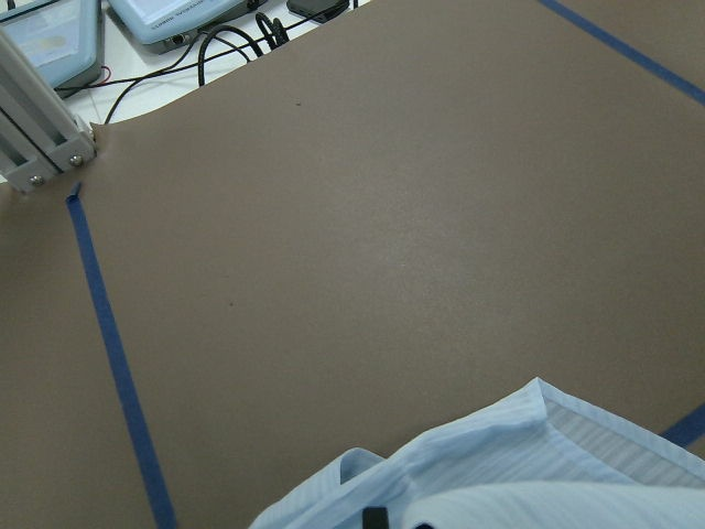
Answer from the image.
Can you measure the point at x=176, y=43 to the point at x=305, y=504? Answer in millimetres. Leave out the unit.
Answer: 615
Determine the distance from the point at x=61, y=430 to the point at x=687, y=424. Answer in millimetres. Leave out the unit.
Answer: 321
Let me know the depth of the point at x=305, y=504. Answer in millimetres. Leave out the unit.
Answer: 230
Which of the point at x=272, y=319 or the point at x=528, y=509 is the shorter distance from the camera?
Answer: point at x=528, y=509
